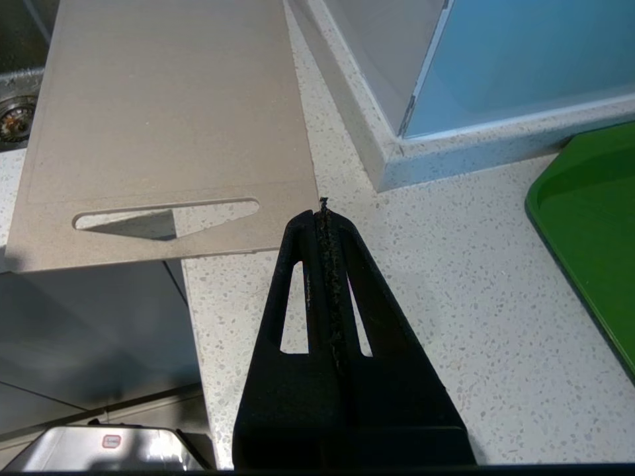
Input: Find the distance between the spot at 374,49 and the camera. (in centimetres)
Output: 33.9 centimetres
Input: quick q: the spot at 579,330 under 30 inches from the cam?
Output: yes
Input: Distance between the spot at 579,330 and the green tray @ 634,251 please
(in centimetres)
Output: 9.1 centimetres
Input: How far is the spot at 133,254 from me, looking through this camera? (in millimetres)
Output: 324 millimetres
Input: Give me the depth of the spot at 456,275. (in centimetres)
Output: 34.2 centimetres
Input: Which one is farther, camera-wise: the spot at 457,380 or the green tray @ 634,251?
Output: the green tray @ 634,251
